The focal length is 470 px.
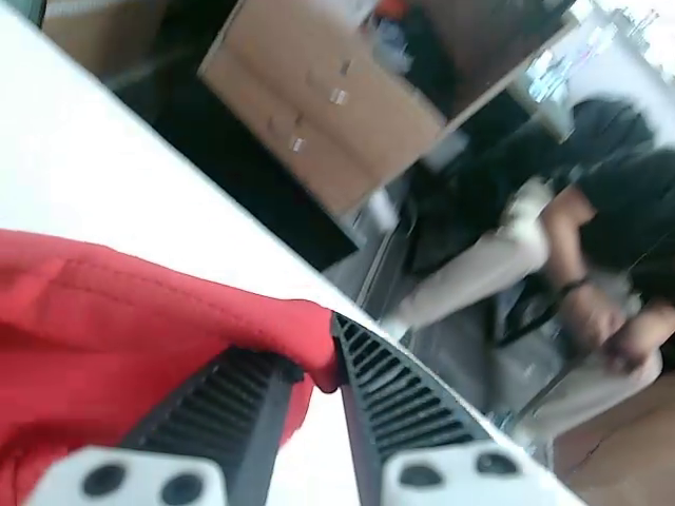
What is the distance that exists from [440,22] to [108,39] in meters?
0.874

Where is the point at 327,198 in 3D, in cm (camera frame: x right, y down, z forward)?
(-6.1, -15.7, 136.2)

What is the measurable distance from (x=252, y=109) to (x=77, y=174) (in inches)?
39.86

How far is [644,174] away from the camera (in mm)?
1222

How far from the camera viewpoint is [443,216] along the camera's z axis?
2.040 meters

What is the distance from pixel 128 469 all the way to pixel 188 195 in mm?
329

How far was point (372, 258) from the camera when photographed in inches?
66.41

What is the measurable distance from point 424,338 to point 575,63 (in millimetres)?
1158

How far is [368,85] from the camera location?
1139 millimetres

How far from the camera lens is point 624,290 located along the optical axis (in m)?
1.379

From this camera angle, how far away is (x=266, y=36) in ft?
3.767

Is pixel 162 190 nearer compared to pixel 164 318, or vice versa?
pixel 164 318

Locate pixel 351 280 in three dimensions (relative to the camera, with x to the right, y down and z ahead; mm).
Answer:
(10, 90, 1550)

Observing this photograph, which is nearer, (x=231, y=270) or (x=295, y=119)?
(x=231, y=270)

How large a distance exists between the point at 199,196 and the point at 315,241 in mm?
744

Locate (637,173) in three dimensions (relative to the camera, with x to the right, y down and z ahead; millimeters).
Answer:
(748, -207, 1236)

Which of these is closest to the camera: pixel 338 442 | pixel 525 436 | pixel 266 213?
pixel 338 442

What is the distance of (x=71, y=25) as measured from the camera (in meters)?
1.052

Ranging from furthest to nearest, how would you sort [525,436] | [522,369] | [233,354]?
[522,369] > [525,436] > [233,354]

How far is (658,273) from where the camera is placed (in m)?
1.278

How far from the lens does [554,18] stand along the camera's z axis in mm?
1031

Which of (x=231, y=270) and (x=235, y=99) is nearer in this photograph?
(x=231, y=270)

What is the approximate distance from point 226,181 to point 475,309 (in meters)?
1.152
